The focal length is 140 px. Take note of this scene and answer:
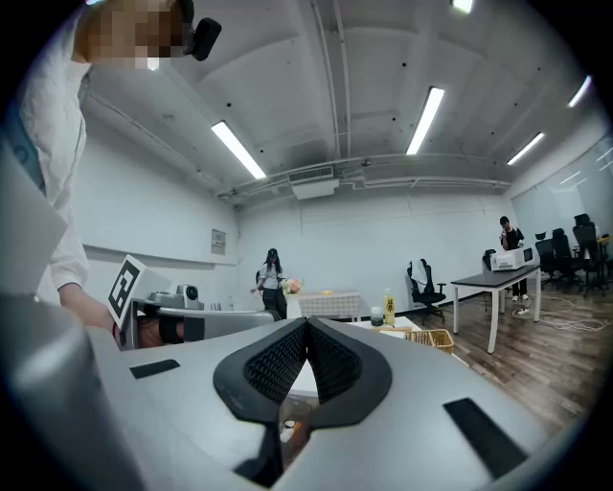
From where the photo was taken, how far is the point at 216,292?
2.698m

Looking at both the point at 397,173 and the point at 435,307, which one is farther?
the point at 397,173

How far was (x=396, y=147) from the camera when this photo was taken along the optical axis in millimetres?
2529

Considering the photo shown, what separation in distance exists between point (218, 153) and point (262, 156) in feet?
2.756

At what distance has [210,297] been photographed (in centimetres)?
249.7

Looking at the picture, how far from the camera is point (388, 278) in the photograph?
107.35 inches

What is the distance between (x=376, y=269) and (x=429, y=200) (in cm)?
216.1

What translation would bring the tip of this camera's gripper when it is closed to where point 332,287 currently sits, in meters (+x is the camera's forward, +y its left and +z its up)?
(2.821, -0.547, -0.823)

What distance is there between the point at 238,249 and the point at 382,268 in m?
3.433

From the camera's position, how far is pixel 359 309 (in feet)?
6.167

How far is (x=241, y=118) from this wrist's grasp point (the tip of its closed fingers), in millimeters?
2691

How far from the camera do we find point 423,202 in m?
2.801

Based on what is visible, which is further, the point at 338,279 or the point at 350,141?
the point at 338,279

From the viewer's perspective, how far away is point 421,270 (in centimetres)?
237.8

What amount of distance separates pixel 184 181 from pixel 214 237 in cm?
125.8

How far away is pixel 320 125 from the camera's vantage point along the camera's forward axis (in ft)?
6.436

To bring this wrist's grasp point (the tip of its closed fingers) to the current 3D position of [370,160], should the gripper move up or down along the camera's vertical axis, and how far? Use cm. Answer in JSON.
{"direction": "up", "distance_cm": 150.2}

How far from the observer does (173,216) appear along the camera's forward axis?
187.3 centimetres

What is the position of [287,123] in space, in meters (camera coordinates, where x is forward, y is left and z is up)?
(1.891, 0.304, 1.940)

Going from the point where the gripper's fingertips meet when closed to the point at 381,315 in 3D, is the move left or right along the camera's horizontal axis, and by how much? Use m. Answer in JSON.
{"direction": "right", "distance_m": 0.441}

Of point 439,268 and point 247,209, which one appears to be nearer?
point 439,268

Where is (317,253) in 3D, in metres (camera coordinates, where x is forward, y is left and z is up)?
(3.122, -0.230, -0.183)

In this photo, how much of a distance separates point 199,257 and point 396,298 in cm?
397.4

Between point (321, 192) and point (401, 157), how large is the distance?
1.965 metres

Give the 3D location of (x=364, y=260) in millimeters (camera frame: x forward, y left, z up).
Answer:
(2895, -1201, -316)
